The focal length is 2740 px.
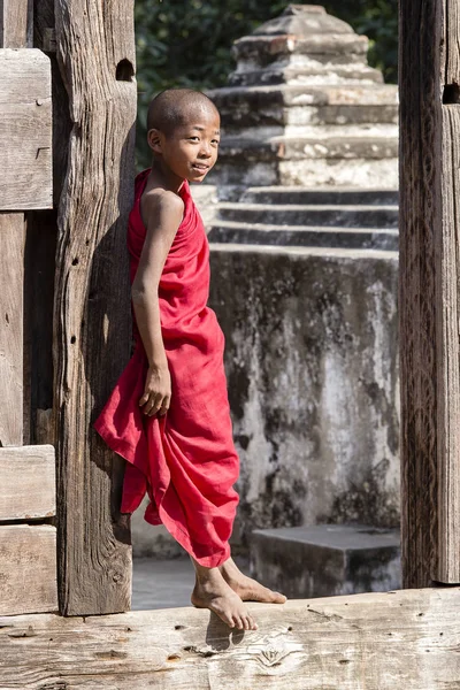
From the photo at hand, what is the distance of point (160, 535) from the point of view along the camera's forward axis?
14748 mm

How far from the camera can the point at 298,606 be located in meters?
7.59

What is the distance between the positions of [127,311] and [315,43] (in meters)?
9.27

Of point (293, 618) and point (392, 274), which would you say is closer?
point (293, 618)

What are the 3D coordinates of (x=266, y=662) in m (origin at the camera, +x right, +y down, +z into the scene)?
(0.10, 0.87, 7.50)

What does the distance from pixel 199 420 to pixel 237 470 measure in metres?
0.30

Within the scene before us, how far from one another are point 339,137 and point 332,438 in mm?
3175

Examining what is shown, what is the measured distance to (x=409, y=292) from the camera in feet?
26.7

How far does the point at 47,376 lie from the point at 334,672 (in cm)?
118

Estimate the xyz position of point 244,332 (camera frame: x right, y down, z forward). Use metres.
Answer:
(0.07, -0.06, 13.87)

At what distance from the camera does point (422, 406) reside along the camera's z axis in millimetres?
8057

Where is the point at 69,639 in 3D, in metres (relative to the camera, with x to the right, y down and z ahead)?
(-0.42, 0.78, 7.20)

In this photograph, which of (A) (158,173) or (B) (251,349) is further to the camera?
(B) (251,349)

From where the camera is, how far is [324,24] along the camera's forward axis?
1686 cm

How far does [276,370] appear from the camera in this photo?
13.6 m

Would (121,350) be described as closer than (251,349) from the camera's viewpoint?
Yes

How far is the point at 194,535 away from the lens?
23.8ft

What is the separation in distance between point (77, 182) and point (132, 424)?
0.65 m

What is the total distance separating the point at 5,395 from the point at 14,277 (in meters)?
0.31

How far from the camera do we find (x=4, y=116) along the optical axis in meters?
7.02

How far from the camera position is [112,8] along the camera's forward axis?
23.6 ft
